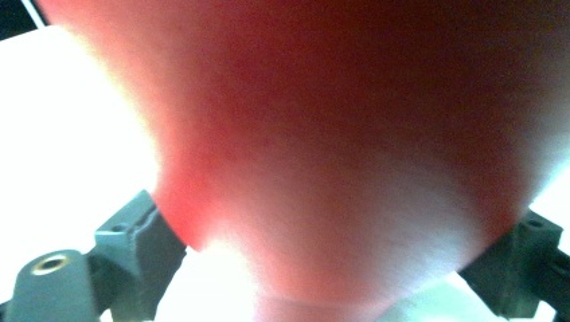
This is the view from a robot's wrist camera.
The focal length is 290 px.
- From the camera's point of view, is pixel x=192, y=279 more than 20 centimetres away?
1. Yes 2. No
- 2
